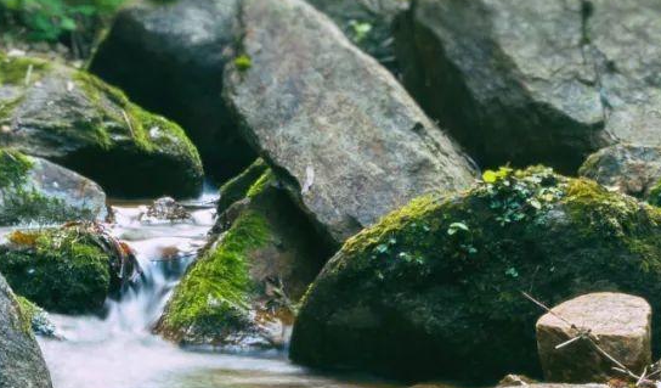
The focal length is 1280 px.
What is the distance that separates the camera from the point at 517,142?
27.0 feet

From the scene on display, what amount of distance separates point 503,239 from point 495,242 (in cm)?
4

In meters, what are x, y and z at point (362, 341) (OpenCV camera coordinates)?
(0.15, 0.68, 5.91)

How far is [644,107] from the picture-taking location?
8380 mm

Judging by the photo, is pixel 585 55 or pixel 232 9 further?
pixel 232 9

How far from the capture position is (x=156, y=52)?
32.3 ft

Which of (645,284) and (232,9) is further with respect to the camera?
(232,9)

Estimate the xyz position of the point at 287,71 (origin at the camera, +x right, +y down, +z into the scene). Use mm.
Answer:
(-262, -737, 7751)

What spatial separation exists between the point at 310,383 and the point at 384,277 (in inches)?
23.1

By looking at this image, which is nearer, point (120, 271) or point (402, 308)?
point (402, 308)

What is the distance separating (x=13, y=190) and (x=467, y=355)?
3135 millimetres

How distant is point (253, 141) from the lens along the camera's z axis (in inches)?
291

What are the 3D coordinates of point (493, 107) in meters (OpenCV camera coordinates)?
(1.03, -0.55, 8.28)

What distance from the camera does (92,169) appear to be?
28.1ft

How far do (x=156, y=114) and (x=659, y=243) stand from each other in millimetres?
4631

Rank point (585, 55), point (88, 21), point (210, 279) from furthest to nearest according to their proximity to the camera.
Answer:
point (88, 21) > point (585, 55) > point (210, 279)

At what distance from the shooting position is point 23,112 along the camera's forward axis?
850cm

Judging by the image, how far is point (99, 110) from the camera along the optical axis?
28.5 ft

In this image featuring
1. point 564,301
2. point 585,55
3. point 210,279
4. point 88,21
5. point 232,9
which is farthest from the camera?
point 88,21

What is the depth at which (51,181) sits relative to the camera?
25.3ft

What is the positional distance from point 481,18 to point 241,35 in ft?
5.44

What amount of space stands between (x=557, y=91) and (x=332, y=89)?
156cm

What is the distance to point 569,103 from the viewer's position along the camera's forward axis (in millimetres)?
8250
